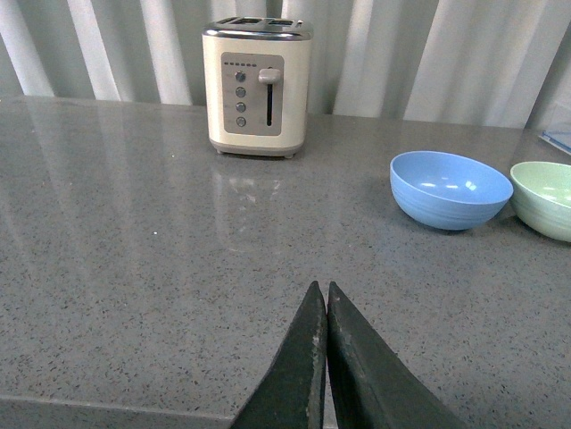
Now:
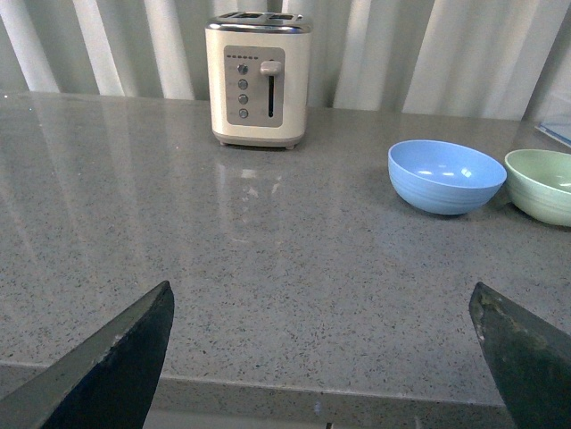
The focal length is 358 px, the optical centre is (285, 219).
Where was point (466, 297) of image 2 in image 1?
[472, 320]
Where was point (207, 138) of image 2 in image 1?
[204, 146]
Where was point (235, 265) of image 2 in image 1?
[231, 285]
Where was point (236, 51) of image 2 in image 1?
[234, 58]
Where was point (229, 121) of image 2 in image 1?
[227, 130]
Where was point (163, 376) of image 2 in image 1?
[151, 411]
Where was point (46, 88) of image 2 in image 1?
[41, 91]
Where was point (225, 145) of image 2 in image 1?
[222, 153]
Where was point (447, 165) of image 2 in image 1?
[450, 178]
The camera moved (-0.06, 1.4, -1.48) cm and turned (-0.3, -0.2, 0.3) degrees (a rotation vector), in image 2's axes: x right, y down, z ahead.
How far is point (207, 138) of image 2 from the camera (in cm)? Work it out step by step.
Same point in image 1: (204, 146)
Lens distortion: small
Corrected for the turn = (204, 146) rotated by (0.3, 0.2, -0.3) degrees = (205, 145)
Shift in y = 145 - 138 = 7 px, too small to triangulate
Depth ~ 60.8 cm
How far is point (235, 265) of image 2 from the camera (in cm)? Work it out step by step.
Same point in image 1: (231, 285)
Lens distortion: small
Corrected for the turn = (231, 285) rotated by (0.3, 0.2, -0.3) degrees = (233, 283)
Shift in y = 283 - 265 = 18 px
Pixels from centre = 283 - 219 = 64 px
Depth = (focal length * move down - pixels from centre * move ahead) / shift = (358 * 1.4 - 64 * (-1.48)) / 18 = (501.2 - (-94.72)) / 18 = 595.92 / 18 = 33.1 cm
